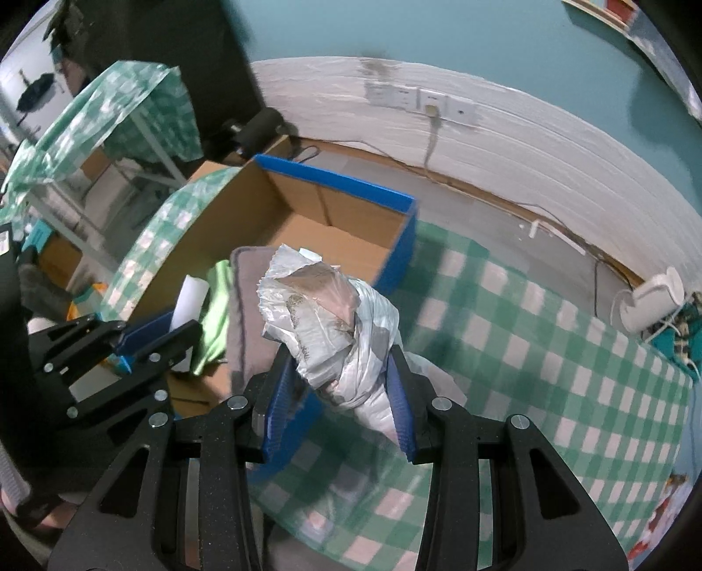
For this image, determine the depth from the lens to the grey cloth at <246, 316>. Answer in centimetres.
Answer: The depth is 29.0 centimetres.
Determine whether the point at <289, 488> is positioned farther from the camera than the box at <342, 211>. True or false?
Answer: False.
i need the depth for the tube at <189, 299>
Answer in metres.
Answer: 0.171 metres from the camera.
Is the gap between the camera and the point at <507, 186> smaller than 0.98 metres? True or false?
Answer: True.
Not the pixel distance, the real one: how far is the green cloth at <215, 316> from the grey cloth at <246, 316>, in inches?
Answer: ~2.6 inches
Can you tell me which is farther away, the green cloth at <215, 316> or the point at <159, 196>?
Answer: The point at <159, 196> is further away.
